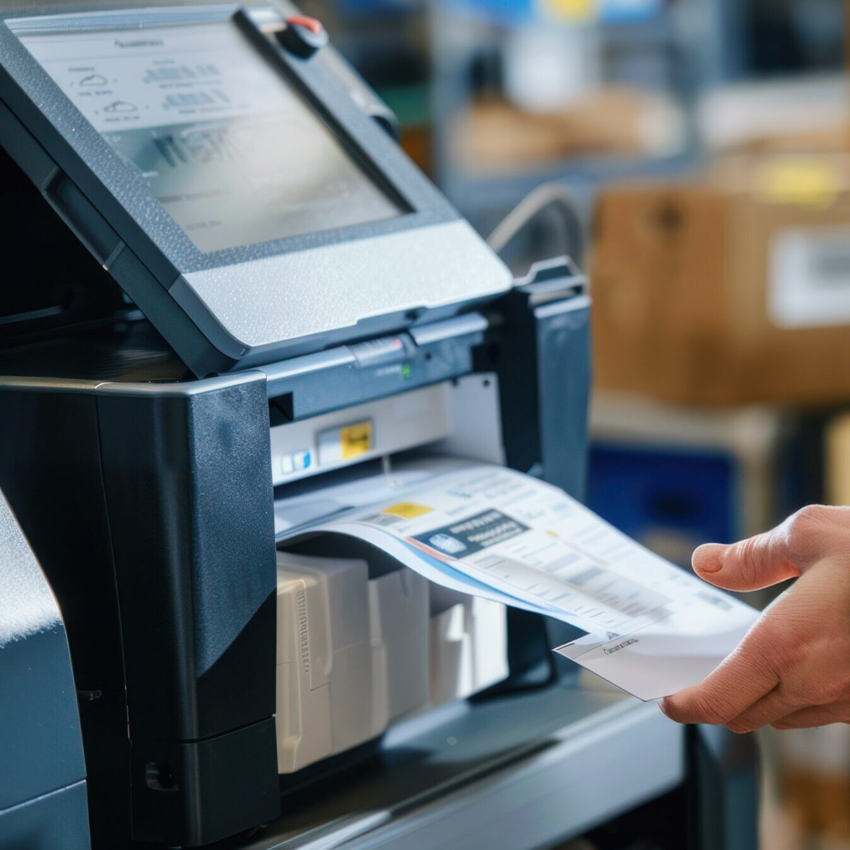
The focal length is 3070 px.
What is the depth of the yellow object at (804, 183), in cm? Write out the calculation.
Opposite edges: (758, 178), (841, 182)
Physical size ≈ 8.3 cm
Size in pixels = √((841 − 758)² + (182 − 178)²) = 83 px
Distance = focal length × physical size / size in pixels = 3070 × 8.3 / 83 = 307.0 cm
